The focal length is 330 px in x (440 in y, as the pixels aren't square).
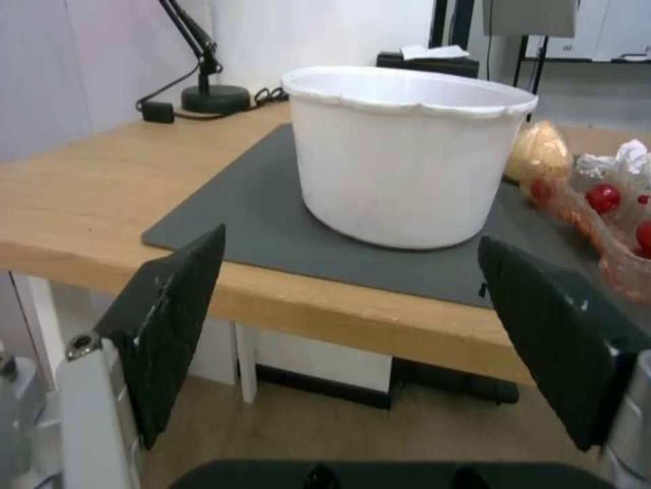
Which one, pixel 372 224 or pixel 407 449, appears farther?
pixel 407 449

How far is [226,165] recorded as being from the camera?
43.5cm

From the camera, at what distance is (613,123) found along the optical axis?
2.59 metres

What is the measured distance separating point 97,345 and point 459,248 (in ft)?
0.90

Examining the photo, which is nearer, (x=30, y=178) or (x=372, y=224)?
(x=372, y=224)

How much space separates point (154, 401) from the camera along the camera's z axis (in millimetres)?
82

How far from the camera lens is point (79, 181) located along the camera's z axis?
0.38 m

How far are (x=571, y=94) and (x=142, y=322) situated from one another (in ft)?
10.88

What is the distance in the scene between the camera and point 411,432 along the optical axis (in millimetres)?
1083

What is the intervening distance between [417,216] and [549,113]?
3.05 meters

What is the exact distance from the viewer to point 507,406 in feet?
3.84

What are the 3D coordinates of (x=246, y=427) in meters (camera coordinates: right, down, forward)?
(-0.256, 0.447, 1.082)

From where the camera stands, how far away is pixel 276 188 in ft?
1.24

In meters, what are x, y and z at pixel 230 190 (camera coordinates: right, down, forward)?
(-0.105, -0.046, 0.370)

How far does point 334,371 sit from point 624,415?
3.704ft

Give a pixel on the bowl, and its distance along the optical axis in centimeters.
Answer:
(407,156), 24.4 centimeters

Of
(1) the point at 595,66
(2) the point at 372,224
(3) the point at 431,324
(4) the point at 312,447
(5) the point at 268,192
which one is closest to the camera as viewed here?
(3) the point at 431,324

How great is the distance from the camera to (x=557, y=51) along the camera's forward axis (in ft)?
7.69
